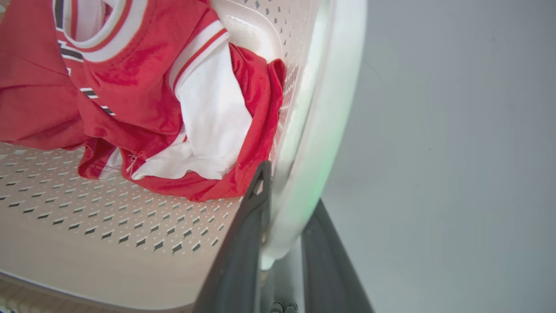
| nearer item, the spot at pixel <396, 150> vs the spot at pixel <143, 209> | the spot at pixel <143, 209> |
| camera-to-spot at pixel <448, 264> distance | 34.0 cm |
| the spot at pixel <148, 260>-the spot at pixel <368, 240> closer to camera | the spot at pixel <148, 260> |
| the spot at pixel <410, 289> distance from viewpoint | 35.5 cm |
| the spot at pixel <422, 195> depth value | 31.3 cm |
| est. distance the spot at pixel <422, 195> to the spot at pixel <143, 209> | 35.6 cm |
